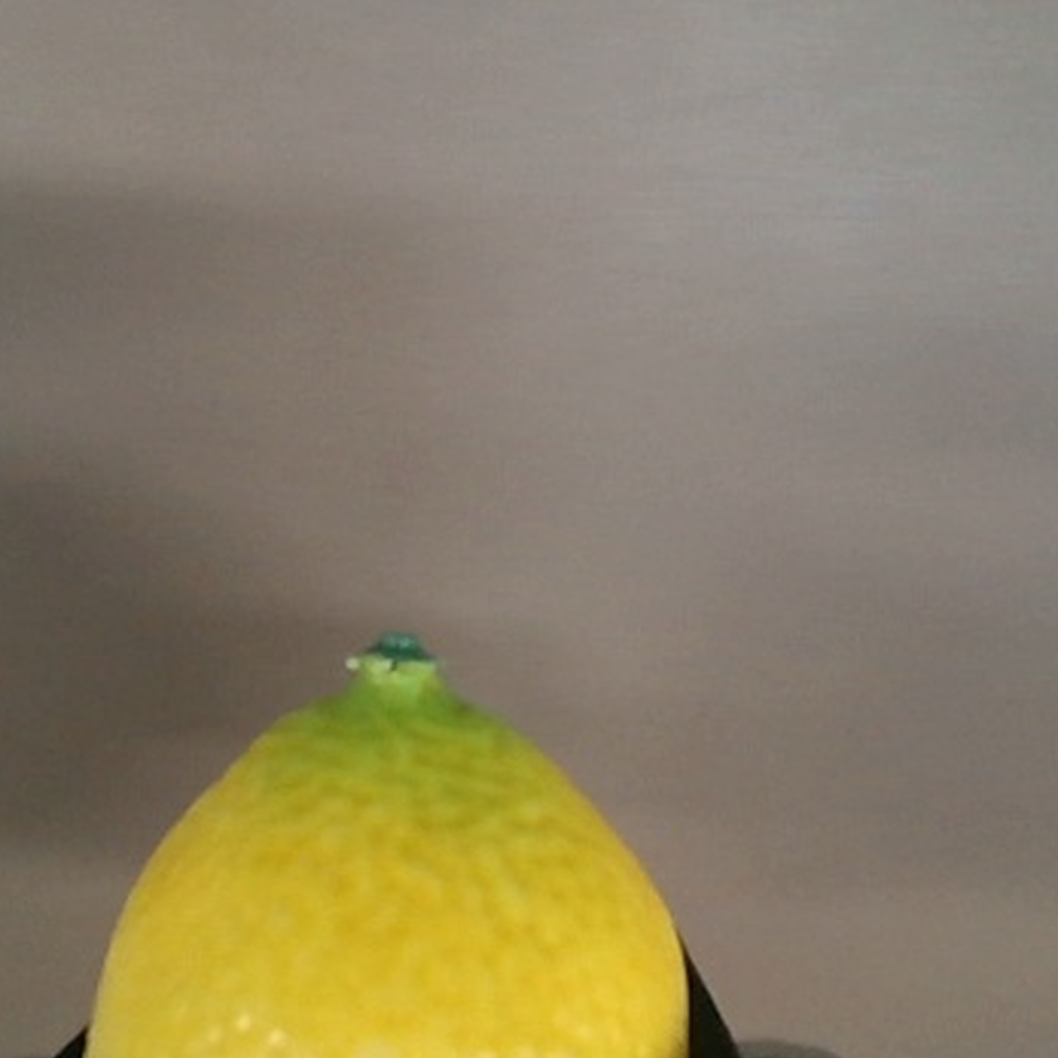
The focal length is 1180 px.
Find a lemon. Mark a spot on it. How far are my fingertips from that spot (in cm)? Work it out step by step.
Where the fingertips would meet: at (423, 968), depth ≈ 16.4 cm
Lemon: at (388, 1022), depth ≈ 9.5 cm
Ahead = object depth - fingertip depth = 9.5 - 16.4 = -6.9 cm
Right of the fingertips ≈ 0.2 cm
Down from the fingertips ≈ -2.0 cm
Straight-line distance = √(ahead² + right² + down²) = √((-6.9)² + 0.2² + (-2.0)²) = 7.2 cm
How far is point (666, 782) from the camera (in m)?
0.285
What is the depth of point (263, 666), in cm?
26.7
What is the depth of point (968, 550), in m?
0.274
